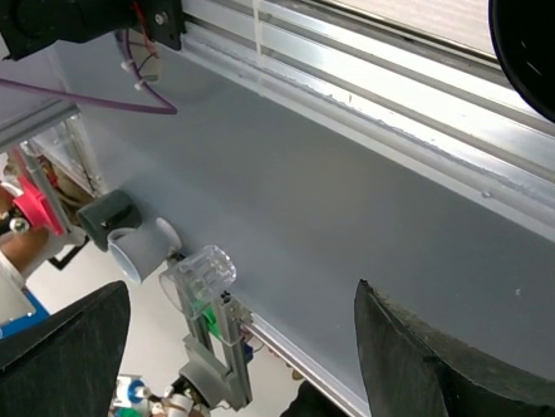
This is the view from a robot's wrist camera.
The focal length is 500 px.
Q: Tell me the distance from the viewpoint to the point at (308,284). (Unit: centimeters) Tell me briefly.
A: The distance from the camera to the point at (308,284) is 60.1 cm.
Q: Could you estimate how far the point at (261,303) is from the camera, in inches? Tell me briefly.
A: The range from the camera to the point at (261,303) is 29.2 in.
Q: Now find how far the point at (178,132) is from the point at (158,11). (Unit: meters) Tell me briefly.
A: Straight-line distance, the point at (158,11) to the point at (178,132): 0.167 m.
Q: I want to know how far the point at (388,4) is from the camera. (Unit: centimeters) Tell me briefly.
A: Along the camera's viewing axis, the point at (388,4) is 32.2 cm out.
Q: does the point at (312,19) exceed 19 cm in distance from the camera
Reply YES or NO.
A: YES.
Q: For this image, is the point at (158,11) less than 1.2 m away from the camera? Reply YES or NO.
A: YES.
